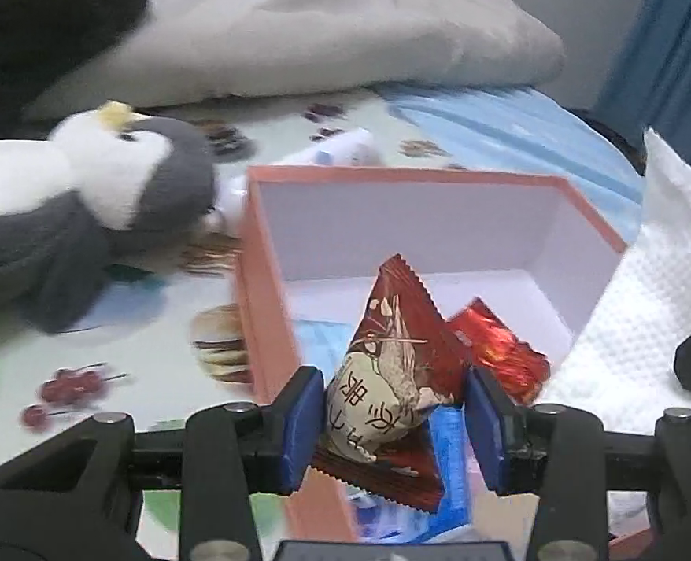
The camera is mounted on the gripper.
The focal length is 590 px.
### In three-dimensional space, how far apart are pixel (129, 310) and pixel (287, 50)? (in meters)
0.398 meters

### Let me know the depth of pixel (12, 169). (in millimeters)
403 millimeters

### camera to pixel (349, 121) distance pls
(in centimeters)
77.7 centimeters

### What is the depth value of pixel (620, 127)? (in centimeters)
230.0 centimeters

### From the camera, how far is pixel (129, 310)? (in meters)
0.467 meters

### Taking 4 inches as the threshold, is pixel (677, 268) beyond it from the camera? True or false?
true

